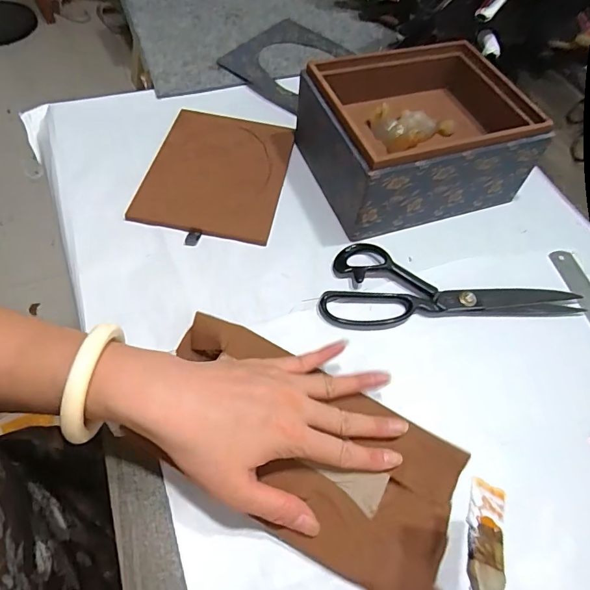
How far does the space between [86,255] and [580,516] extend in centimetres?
49.1

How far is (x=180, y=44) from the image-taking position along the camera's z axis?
2.030ft

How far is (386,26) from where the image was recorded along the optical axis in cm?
70.8

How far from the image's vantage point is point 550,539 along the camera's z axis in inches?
12.91

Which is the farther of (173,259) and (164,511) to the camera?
(173,259)

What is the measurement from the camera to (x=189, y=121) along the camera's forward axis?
22.22 inches

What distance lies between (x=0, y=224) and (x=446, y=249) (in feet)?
4.731

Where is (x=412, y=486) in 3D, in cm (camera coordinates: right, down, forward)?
(8.9, 14.5, 33.1)

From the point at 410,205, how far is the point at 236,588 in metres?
0.365

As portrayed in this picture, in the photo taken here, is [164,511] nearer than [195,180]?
Yes

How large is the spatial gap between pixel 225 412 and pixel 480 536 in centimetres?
16.5

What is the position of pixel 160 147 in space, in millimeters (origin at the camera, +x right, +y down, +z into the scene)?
(-164, -179, 531)

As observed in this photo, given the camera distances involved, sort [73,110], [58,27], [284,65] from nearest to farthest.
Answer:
[73,110] < [284,65] < [58,27]

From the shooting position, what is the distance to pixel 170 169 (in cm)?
51.3

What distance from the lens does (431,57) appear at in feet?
1.647

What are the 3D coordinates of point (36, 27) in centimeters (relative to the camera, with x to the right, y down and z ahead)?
(-125.2, -129.3, 210.8)

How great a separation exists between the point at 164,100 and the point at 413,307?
430 millimetres

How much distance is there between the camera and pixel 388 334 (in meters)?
0.411

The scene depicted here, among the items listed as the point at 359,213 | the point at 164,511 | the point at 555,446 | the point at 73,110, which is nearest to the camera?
the point at 164,511

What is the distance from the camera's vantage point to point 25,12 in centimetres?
204.8

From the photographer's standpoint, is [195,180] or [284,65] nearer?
[195,180]

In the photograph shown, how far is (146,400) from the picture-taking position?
0.272m

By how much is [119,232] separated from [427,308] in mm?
327
